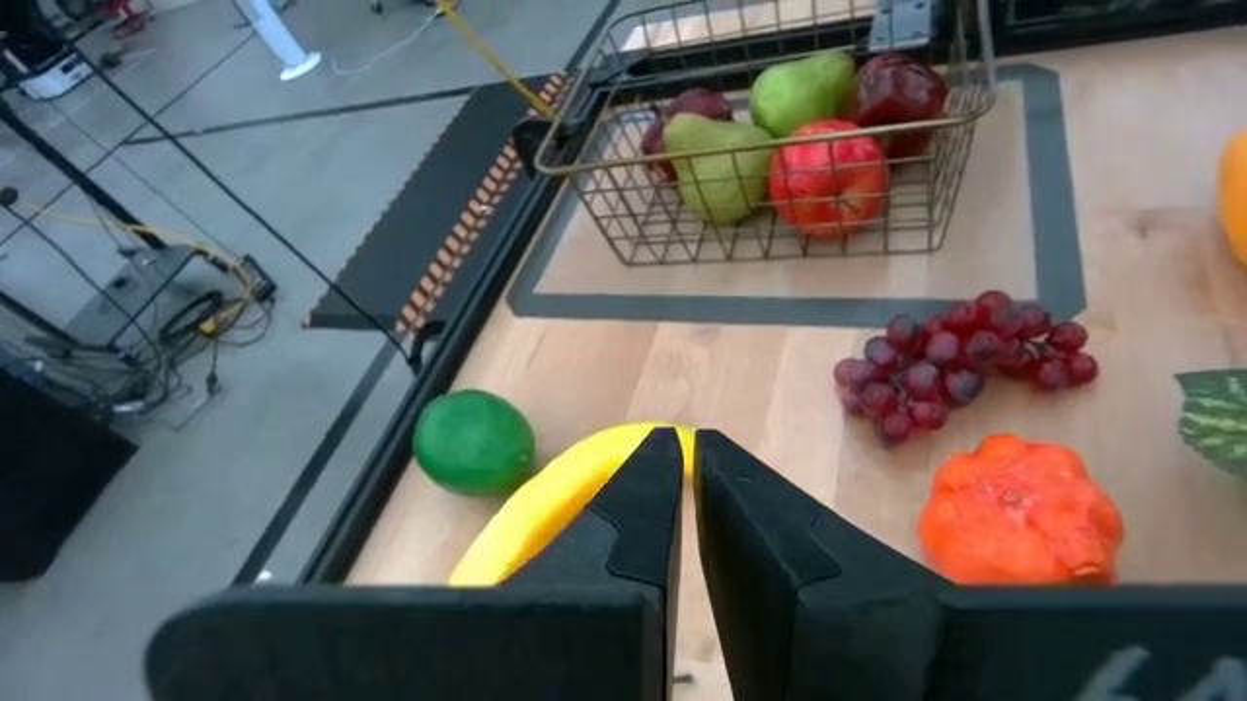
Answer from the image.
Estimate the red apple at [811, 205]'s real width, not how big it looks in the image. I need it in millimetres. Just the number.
77
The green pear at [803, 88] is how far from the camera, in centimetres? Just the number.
49
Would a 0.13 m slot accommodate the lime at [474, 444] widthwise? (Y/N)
Y.
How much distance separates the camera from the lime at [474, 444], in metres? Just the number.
0.38
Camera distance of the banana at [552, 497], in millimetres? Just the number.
367
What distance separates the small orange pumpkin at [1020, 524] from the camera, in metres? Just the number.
0.26
